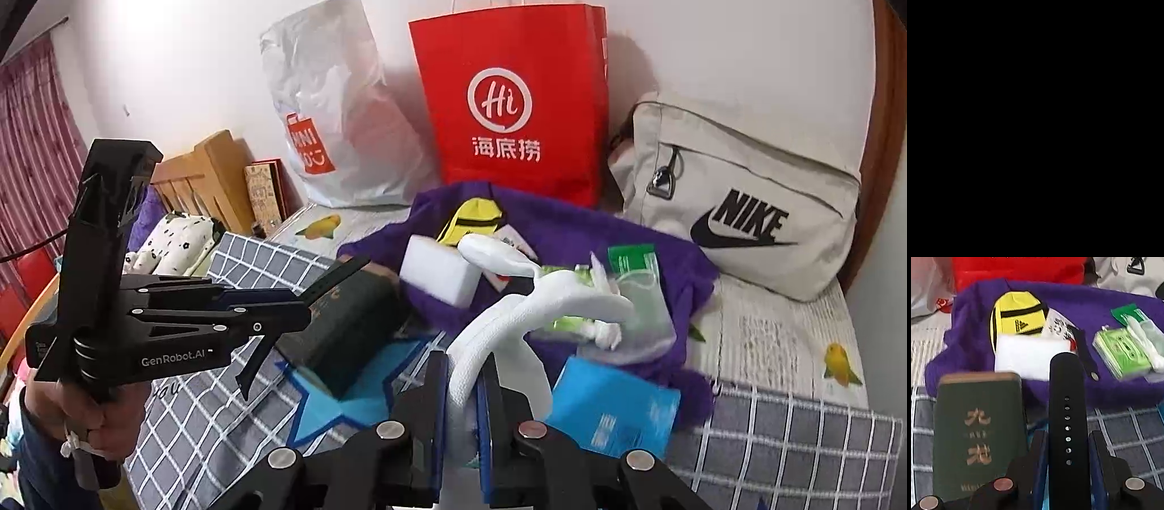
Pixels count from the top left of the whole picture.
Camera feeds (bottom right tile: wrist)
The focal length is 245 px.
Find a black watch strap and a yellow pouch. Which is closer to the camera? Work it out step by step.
Black watch strap: at (1067, 401), depth ≈ 13.6 cm
Yellow pouch: at (1017, 320), depth ≈ 32.6 cm
Compare the depths: 13.6 < 32.6
Answer: black watch strap
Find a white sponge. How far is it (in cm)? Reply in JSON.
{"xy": [1017, 355], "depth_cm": 25.6}
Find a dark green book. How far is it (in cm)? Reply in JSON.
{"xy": [977, 429], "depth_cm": 18.0}
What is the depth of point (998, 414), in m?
0.192
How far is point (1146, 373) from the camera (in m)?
0.314
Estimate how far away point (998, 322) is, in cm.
32.1
